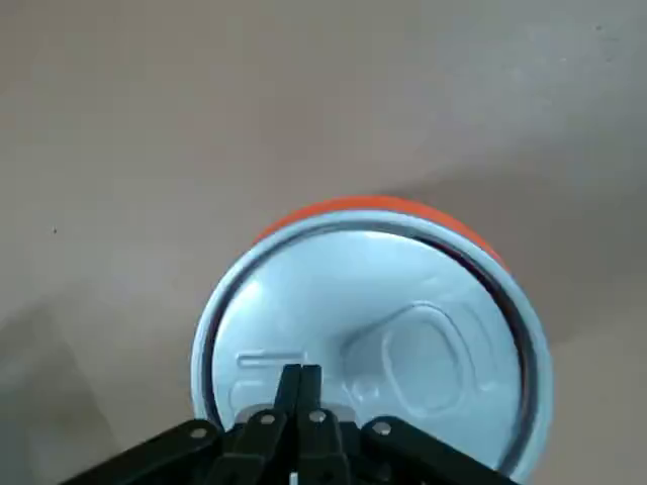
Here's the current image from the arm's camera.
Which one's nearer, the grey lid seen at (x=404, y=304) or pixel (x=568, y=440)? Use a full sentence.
Measured from the camera, the closer of the grey lid seen at (x=404, y=304) and pixel (x=568, y=440) is the grey lid seen at (x=404, y=304).
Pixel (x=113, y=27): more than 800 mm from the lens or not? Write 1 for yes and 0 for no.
0
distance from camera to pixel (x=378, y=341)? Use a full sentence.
The distance between the camera and pixel (x=378, y=341) comes out to 170 mm.
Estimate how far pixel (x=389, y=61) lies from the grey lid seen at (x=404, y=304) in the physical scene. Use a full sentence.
The grey lid seen at (x=404, y=304) and pixel (x=389, y=61) sit about 271 mm from each other.
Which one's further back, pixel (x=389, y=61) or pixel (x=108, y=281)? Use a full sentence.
Looking at pixel (x=389, y=61) and pixel (x=108, y=281), the one further back is pixel (x=108, y=281).
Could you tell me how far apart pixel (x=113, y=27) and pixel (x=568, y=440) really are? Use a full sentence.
Pixel (x=113, y=27) and pixel (x=568, y=440) are 595 mm apart.
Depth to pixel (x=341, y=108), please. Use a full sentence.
The z-distance from the camera to pixel (x=341, y=108) is 366 mm.
